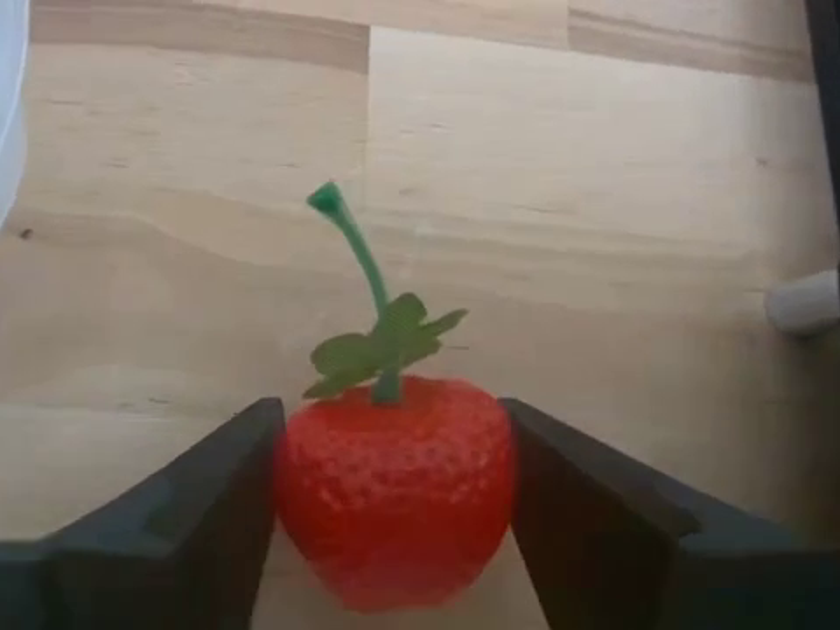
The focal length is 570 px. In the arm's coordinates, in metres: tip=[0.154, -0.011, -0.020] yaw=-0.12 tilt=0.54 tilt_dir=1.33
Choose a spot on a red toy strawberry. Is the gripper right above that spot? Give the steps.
Red toy strawberry: at (392, 487)
Going straight down, the gripper lands at: (393, 412)
Gap right in the image ~ -0.005 m
Gap up in the image ~ -0.011 m
Image right, in the arm's axes = (cos(yaw), sin(yaw)) = (cos(-0.12), sin(-0.12)) = (0.993, -0.120)
Image up, in the arm's axes = (-sin(yaw), cos(yaw)) = (0.120, 0.993)
Move = gap right * image right + gap up * image up = -0.005 * (0.993, -0.120) + (-0.011) * (0.120, 0.993) = (-0.006, -0.010) m
Target = tip + move = (0.154, -0.011) + (-0.006, -0.010) = (0.148, -0.021) m
Length of the move = sqrt((-0.006)**2 + (-0.010)**2) = 0.012 m
Lined up (within 0.02 m)? 0.012 < 0.02, so yes
